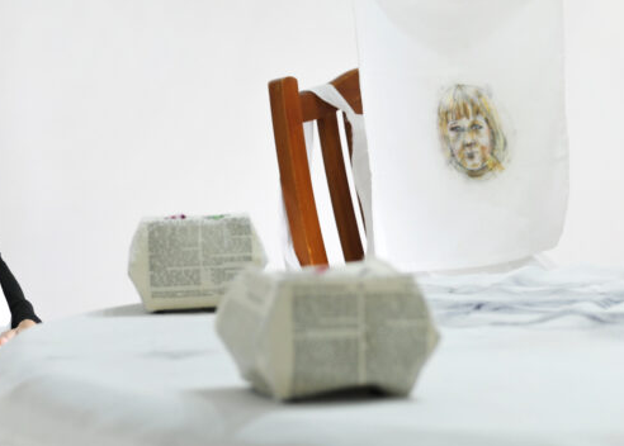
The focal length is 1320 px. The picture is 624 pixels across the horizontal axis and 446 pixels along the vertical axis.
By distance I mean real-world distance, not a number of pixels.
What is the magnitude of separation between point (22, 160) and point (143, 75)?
0.27 m

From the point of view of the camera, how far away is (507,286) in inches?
42.3

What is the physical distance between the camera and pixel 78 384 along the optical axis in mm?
694

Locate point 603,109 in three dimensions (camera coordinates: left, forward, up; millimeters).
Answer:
(-597, 2788, 235)

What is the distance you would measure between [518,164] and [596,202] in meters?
0.77

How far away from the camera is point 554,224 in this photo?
6.90 feet

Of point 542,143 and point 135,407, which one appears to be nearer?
point 135,407

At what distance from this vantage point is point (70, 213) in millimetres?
2336

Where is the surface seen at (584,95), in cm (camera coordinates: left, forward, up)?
(-56, 277, 26)

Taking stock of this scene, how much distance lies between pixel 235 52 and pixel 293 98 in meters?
0.87

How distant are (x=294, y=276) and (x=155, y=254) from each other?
369mm

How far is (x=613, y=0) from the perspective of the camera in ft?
9.14

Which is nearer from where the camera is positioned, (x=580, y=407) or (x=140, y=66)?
(x=580, y=407)

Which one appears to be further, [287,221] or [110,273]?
[110,273]

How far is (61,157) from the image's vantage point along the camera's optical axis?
233cm

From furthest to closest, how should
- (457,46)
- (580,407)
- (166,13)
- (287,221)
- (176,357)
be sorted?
(166,13) > (457,46) > (287,221) > (176,357) > (580,407)

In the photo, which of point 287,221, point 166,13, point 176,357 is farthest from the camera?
point 166,13

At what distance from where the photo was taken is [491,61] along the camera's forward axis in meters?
2.05

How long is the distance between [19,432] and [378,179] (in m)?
1.22

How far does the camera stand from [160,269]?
97cm

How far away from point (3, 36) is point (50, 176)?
26cm

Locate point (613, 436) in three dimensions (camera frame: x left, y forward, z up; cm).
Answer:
(-12, 55, -9)

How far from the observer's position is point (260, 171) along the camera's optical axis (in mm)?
2483
